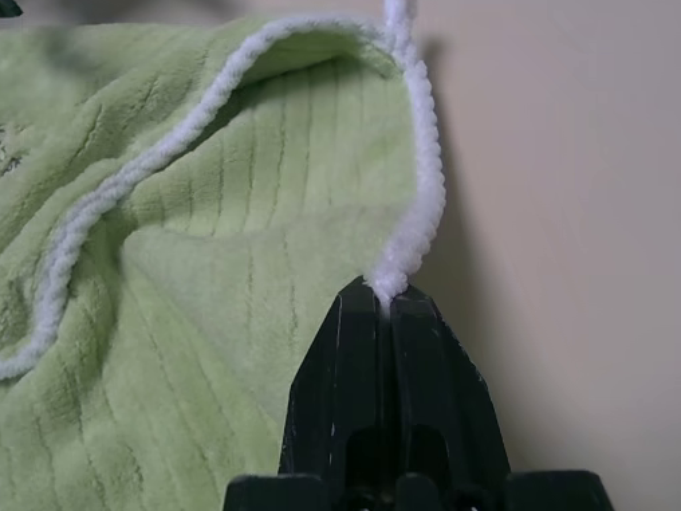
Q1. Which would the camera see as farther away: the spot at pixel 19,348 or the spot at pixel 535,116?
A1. spot at pixel 535,116

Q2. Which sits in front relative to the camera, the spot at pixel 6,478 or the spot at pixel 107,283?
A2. spot at pixel 6,478

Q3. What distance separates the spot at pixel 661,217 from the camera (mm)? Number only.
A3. 191

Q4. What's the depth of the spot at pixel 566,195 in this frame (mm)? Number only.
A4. 199

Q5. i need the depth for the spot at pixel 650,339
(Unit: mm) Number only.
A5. 166

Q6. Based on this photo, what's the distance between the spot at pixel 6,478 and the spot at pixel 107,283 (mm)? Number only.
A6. 71

